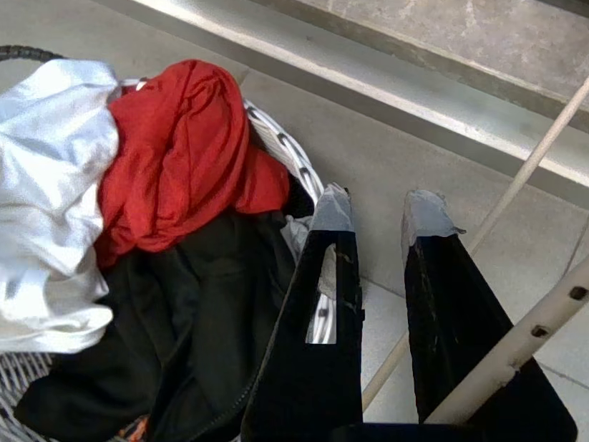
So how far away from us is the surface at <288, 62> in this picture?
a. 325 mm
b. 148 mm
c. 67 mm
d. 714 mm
d.
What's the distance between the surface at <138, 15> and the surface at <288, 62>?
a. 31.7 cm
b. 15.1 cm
a.
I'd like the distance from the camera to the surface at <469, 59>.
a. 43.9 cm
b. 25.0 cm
a.
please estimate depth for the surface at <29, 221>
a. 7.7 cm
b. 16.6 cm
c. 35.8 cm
c.
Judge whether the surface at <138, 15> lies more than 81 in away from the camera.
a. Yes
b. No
b.
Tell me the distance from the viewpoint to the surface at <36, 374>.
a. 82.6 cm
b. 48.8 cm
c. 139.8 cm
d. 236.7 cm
b.
